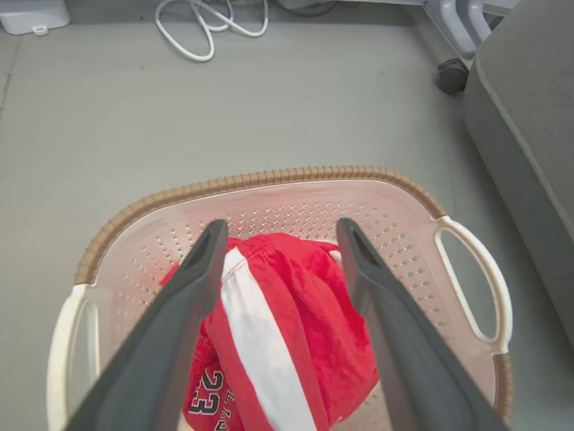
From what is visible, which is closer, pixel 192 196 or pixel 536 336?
pixel 192 196

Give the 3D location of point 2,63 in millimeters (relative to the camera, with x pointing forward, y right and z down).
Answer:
(397, -411, -219)

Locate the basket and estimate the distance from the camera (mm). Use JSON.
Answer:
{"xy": [268, 178], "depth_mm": 230}

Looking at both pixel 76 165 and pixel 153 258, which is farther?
pixel 76 165

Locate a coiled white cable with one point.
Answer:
[208, 30]

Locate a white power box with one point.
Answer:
(31, 12)

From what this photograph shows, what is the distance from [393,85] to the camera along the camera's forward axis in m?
0.538

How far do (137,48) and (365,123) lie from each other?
39.0 cm

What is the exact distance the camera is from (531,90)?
1.120 ft

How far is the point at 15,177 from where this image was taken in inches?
13.55

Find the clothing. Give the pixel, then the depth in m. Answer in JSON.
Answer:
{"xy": [298, 317], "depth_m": 0.190}

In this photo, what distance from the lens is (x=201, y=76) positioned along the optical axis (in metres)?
0.457

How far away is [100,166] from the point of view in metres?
0.370

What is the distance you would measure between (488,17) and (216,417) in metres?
0.855

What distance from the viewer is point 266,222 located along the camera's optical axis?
0.293 metres

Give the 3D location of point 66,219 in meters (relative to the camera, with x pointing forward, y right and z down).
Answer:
(0.338, -0.257, 0.005)

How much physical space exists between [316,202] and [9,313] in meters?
0.334

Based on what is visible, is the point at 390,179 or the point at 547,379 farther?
the point at 547,379

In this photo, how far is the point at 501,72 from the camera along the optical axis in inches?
14.80

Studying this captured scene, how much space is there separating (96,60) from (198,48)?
155 mm

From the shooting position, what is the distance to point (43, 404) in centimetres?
27.1
